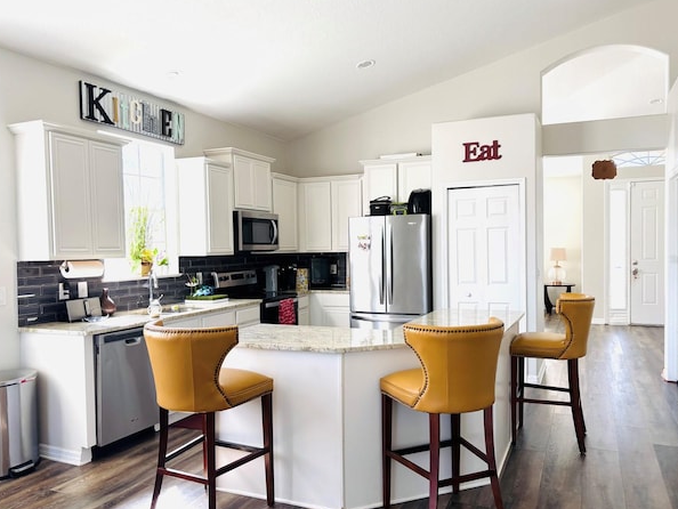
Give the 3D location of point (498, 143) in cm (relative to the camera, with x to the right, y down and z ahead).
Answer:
(157, -110, 508)

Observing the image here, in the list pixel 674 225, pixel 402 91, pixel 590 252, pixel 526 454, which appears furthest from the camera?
pixel 590 252

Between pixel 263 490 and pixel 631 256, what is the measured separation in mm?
7898

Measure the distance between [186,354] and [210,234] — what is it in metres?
2.70

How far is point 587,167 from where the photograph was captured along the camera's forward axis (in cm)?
873

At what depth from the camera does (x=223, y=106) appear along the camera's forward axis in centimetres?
525

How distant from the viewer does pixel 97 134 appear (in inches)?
146

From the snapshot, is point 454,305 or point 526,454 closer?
point 526,454

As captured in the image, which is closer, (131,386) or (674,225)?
(131,386)

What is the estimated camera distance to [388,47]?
15.6ft

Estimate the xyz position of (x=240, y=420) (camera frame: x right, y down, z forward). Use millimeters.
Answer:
(-547, 922, 2879)

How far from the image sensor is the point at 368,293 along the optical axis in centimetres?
548

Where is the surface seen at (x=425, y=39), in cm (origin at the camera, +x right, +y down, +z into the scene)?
(79, -198, 477)

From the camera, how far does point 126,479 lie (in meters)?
3.11

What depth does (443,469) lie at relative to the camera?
282cm

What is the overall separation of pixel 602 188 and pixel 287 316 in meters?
6.24

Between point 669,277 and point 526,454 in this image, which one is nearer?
point 526,454

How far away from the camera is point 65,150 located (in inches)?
138

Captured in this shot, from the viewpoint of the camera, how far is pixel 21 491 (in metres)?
2.99

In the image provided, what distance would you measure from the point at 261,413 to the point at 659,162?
8.26 metres

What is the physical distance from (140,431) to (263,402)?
5.45ft

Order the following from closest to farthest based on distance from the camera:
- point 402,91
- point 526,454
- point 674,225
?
point 526,454 < point 674,225 < point 402,91

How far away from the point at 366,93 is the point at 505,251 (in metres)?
2.36
